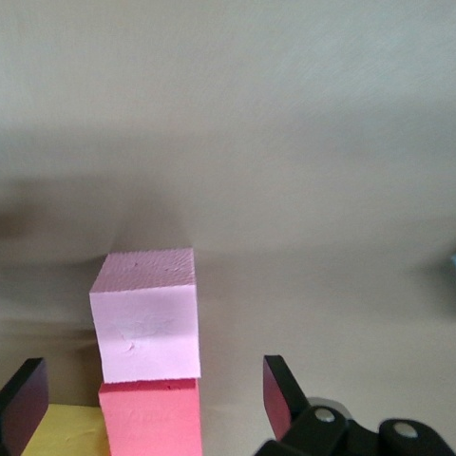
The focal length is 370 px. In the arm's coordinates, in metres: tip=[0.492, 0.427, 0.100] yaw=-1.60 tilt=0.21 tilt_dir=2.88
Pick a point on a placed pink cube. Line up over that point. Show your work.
Placed pink cube: at (146, 313)
Going straight down, the gripper lands at: (163, 311)
Offset right in the image ≈ -0.010 m
Offset up in the image ≈ -0.001 m
Image right, in the arm's axes = (cos(yaw), sin(yaw)) = (cos(-1.60), sin(-1.60)) = (-0.029, -1.000)
Image up, in the arm's axes = (-sin(yaw), cos(yaw)) = (1.000, -0.029)
Move = offset right × image right + offset up × image up = -0.010 × (-0.029, -1.000) + (-0.001) × (1.000, -0.029) = (-0.001, 0.010) m
Goal = tip + move = (0.492, 0.427) + (-0.001, 0.010) = (0.491, 0.437) m
Distance to move = √((-0.001)² + 0.010²) = 0.010 m
Lined up to begin with (within 0.02 m)? 0.010 < 0.02, so yes
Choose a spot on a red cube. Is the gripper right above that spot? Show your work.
Red cube: at (150, 419)
Going straight down, the gripper lands at: (163, 311)
Offset right in the image ≈ -0.011 m
Offset up in the image ≈ -0.080 m
Image right, in the arm's axes = (cos(yaw), sin(yaw)) = (cos(-1.60), sin(-1.60)) = (-0.029, -1.000)
Image up, in the arm's axes = (-sin(yaw), cos(yaw)) = (1.000, -0.029)
Move = offset right × image right + offset up × image up = -0.011 × (-0.029, -1.000) + (-0.080) × (1.000, -0.029) = (-0.080, 0.013) m
Goal = tip + move = (0.492, 0.427) + (-0.080, 0.013) = (0.412, 0.440) m
Distance to move = √((-0.080)² + 0.013²) = 0.081 m
Lined up (within 0.02 m)? 0.081 ≥ 0.02, so no
